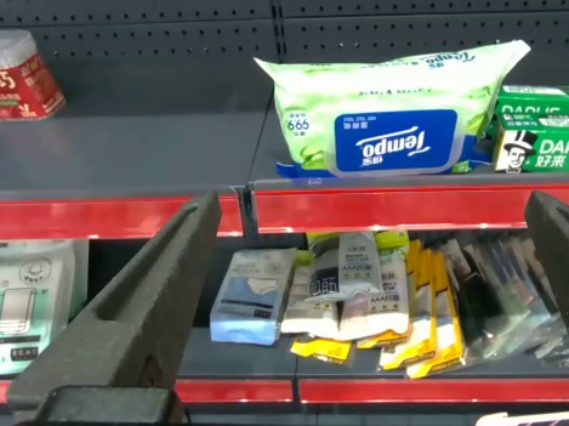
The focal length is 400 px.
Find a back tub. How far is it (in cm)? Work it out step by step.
Pixel: (7, 73)
Opposite edges: (8, 31), (10, 119)
Apparent size = √((10 - 8)² + (119 - 31)²) = 88 px
Physical size ≈ 9.8 cm
Distance from the camera = focal length · physical size / apparent size = 400 · 9.8 / 88 = 44.5 cm
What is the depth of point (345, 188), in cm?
34.6
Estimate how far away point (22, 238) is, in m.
0.385
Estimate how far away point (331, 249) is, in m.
0.763
